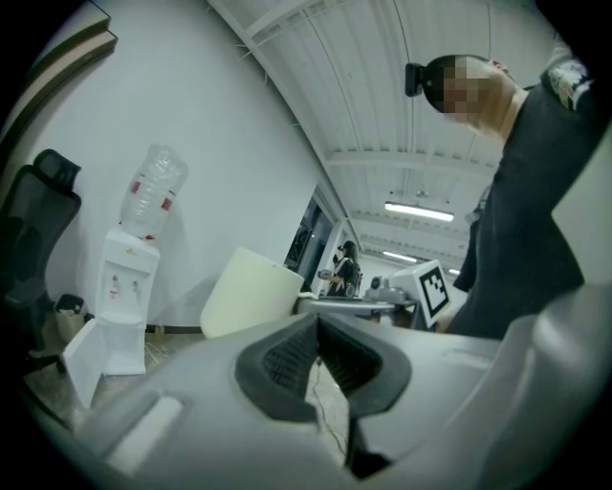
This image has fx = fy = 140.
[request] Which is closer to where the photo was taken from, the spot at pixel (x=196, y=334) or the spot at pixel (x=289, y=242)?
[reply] the spot at pixel (x=196, y=334)
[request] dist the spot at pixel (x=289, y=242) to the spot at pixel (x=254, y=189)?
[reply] 3.1 feet
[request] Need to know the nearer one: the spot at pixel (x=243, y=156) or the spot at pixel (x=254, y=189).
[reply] the spot at pixel (x=243, y=156)
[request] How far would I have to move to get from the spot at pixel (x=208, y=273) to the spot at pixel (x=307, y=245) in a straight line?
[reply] 6.9 feet
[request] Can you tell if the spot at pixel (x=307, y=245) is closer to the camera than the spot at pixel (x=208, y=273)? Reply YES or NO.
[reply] NO
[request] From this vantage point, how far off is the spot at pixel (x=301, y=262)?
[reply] 9.9 feet
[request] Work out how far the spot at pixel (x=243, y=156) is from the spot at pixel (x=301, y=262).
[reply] 7.4 feet
